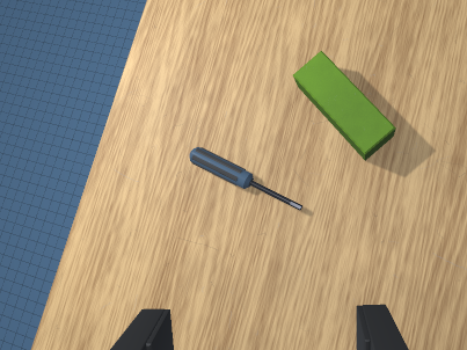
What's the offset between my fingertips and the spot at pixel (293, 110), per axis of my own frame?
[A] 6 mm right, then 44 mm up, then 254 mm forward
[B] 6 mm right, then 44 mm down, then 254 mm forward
[A]

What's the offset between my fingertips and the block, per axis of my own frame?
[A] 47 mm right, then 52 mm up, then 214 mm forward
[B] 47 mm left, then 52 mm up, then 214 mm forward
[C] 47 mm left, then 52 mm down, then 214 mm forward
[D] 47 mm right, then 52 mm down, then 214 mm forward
[A]

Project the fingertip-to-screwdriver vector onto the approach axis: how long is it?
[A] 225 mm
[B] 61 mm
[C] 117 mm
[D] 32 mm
[A]

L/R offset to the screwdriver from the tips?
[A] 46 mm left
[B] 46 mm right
[A]

